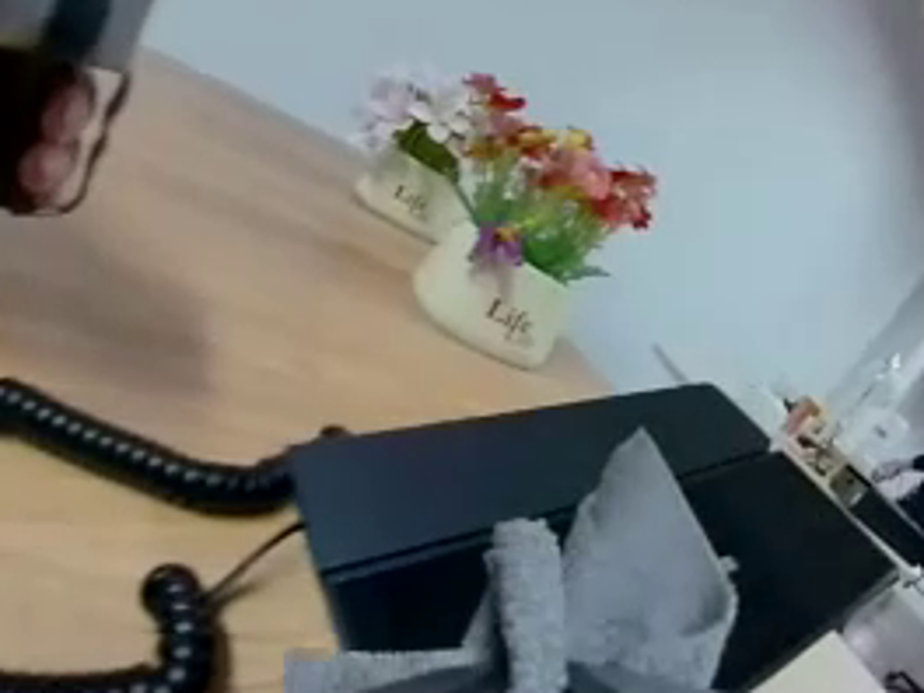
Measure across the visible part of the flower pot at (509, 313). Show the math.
True size ≈ 12.2 cm
Edge pixels: (424, 255), (553, 340)
Size in the image = √((553 - 424)² + (340 - 255)²) = 154 px
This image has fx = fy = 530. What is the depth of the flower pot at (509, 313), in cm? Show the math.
Distance = focal length × true size / size in the image = 530 × 12.2 / 154 = 42.0 cm
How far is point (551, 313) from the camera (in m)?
0.421
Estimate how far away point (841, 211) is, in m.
2.171
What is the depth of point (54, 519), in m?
0.105
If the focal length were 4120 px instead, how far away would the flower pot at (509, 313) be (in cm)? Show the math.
Distance = focal length × true size / size in the image = 4120 × 12.2 / 154 = 326.4 cm
